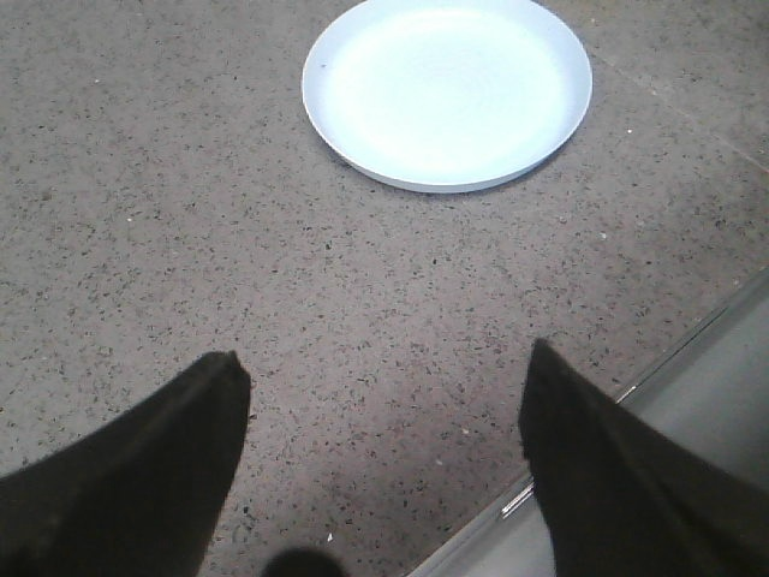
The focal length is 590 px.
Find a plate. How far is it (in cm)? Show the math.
Pixel: (436, 95)
Opposite edges: (303, 96), (589, 96)
Size in the image = 589 - 303 = 286 px
True size ≈ 17.9 cm
Depth = focal length * true size / size in the image = 590 * 17.9 / 286 = 36.9 cm
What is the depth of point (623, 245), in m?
0.326
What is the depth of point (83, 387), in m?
0.300
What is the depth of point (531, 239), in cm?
33.1
